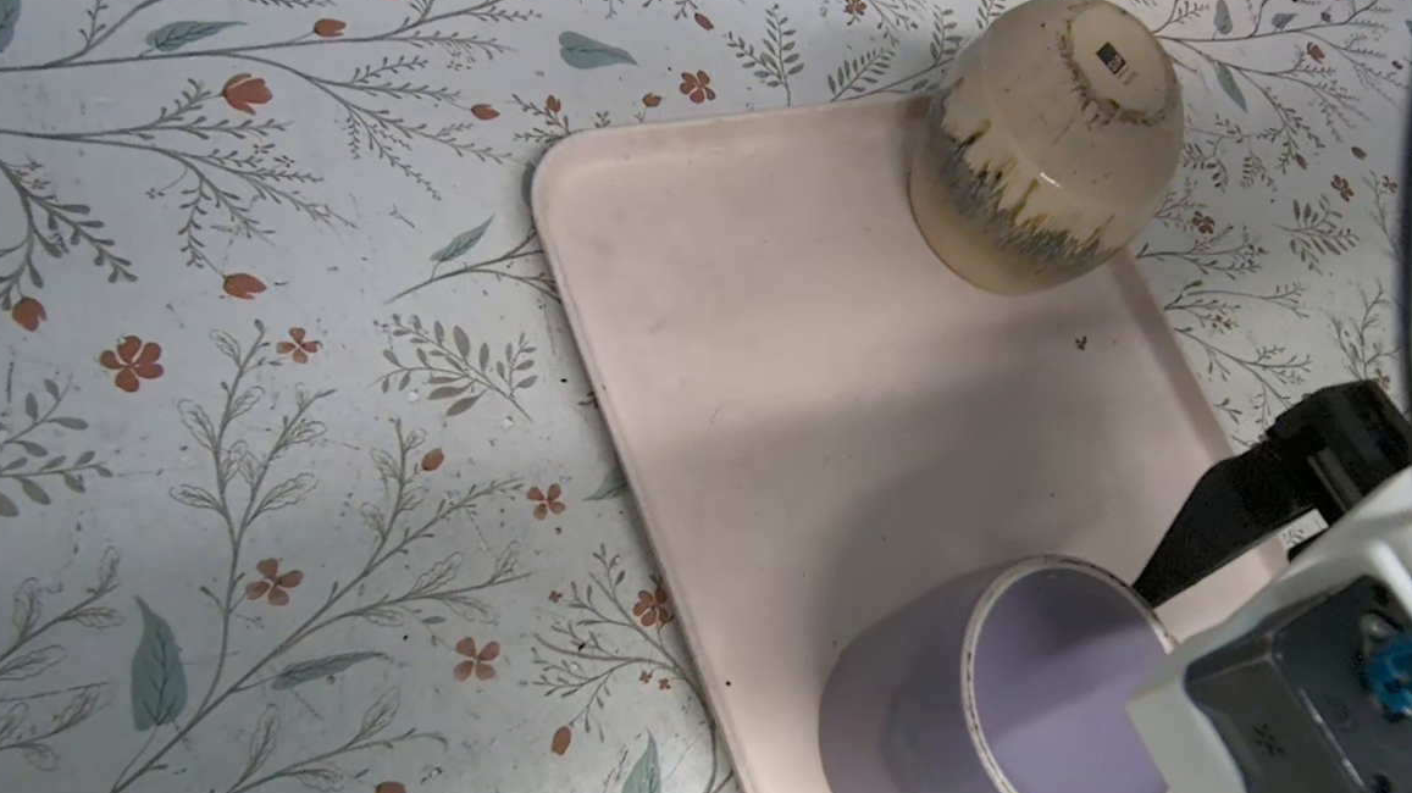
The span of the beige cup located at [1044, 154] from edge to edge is 9cm.
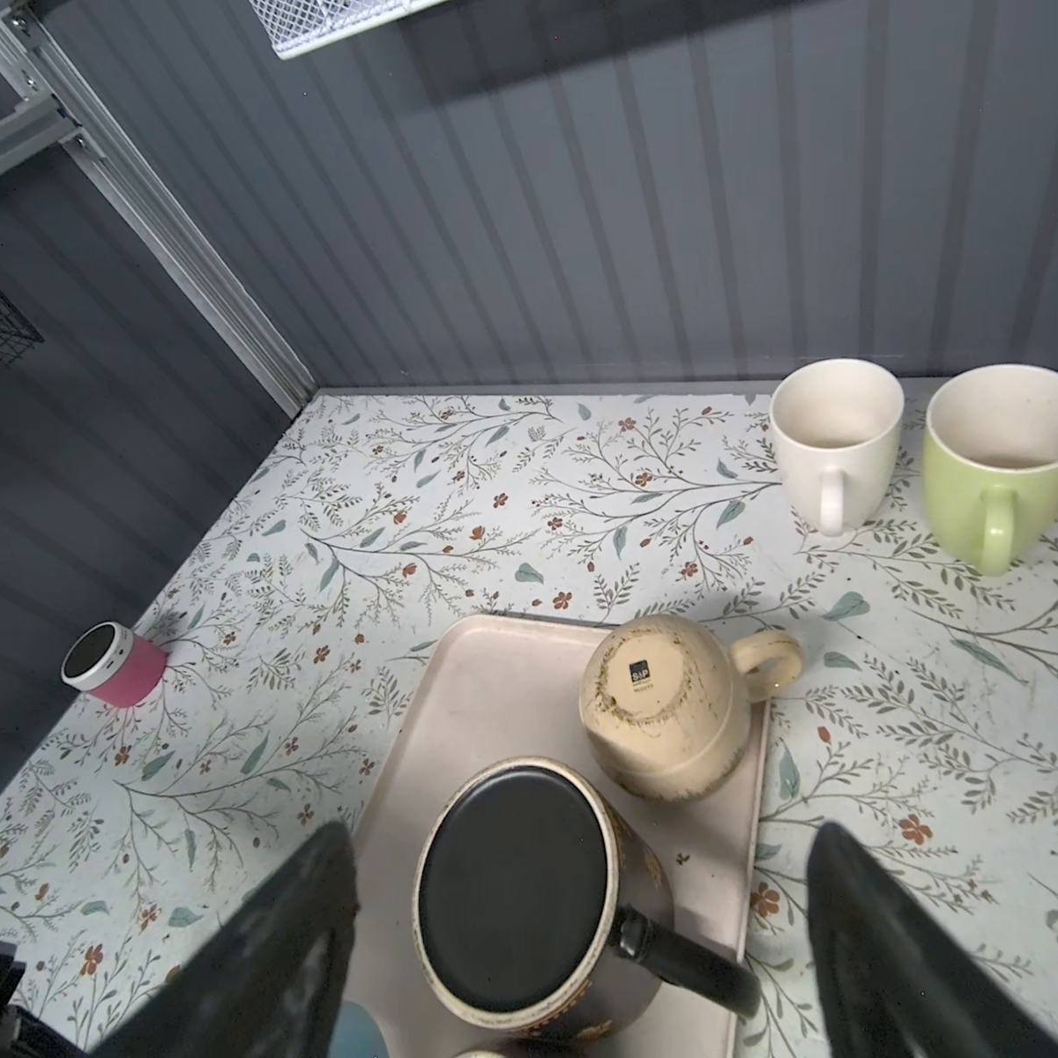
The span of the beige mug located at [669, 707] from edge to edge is 9cm.
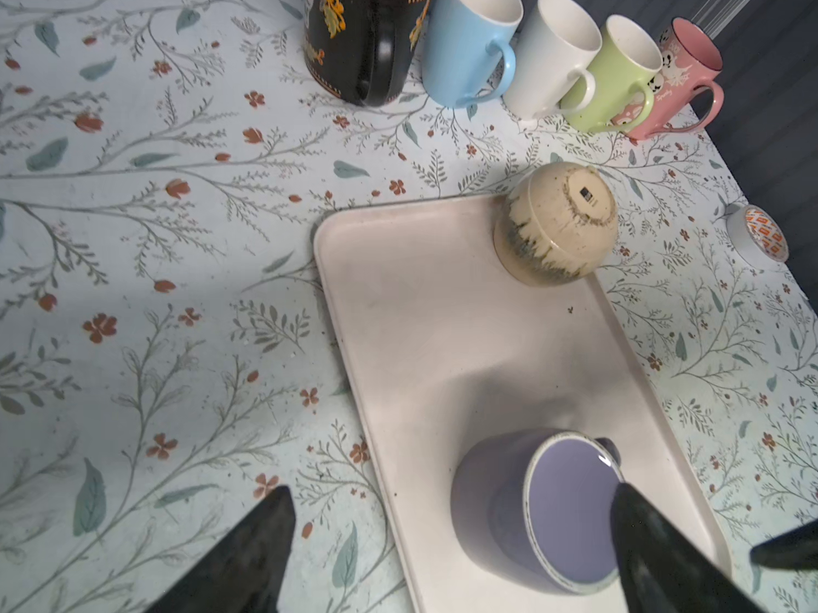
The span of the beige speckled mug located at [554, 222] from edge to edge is 11cm.
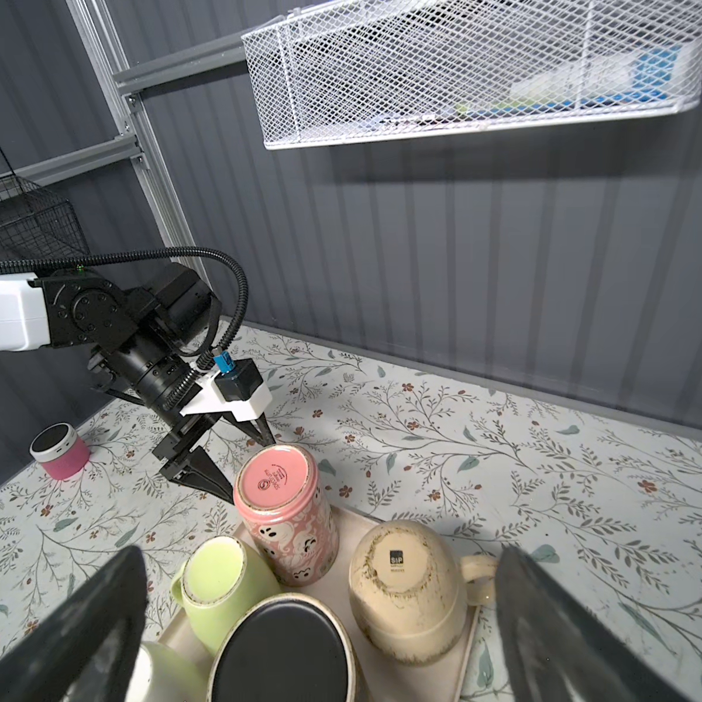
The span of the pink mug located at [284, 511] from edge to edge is 8cm.
